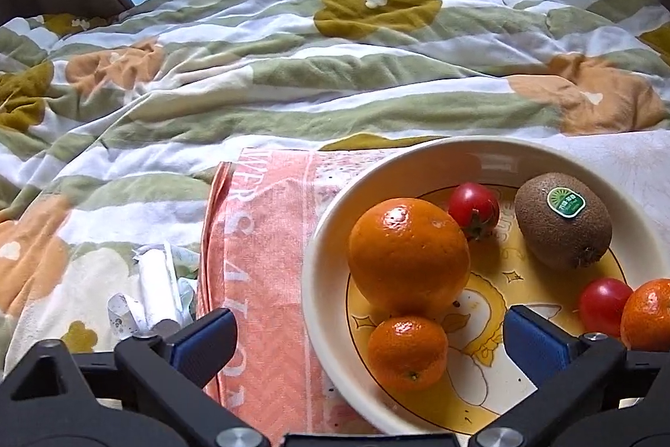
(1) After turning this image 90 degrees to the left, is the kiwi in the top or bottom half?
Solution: top
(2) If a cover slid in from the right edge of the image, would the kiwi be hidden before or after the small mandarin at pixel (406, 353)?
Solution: before
